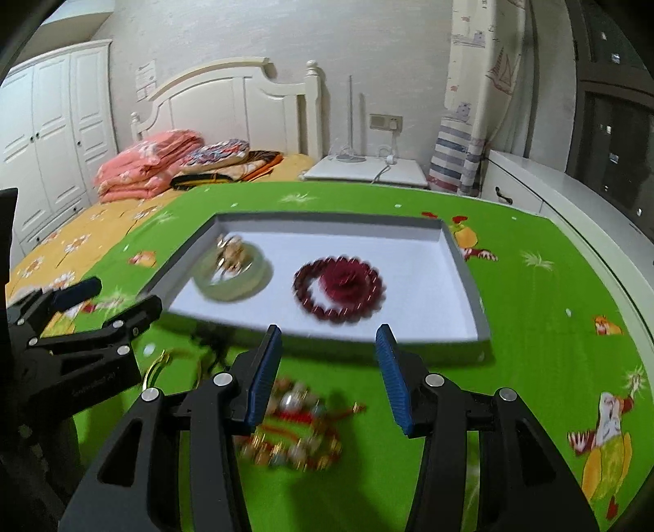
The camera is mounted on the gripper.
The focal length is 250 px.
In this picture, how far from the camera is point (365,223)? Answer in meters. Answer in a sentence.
In camera coordinates, point (365,223) has a depth of 0.29 metres.
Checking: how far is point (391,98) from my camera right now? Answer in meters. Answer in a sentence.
The camera is separated from point (391,98) by 1.06 metres.
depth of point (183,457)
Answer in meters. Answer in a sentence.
The photo places point (183,457) at a depth of 0.11 metres.
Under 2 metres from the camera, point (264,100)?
yep
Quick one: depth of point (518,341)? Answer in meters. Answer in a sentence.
Point (518,341) is at a depth of 0.17 metres.
